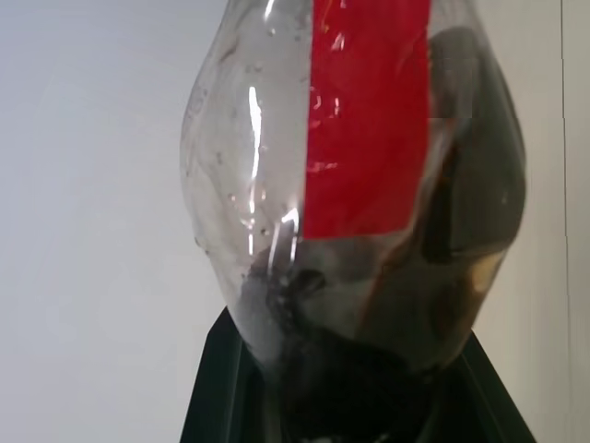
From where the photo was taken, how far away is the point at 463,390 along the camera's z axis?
0.215ft

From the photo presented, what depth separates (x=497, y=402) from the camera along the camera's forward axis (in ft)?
0.211

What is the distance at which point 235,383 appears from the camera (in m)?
0.062

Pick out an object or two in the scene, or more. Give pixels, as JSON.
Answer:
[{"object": "red label strip", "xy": [368, 121]}]

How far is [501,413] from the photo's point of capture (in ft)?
0.210

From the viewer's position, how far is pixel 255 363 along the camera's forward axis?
65 millimetres

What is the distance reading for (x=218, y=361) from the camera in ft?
0.211

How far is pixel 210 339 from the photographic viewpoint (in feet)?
0.223

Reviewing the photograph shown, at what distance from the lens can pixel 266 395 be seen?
0.214ft
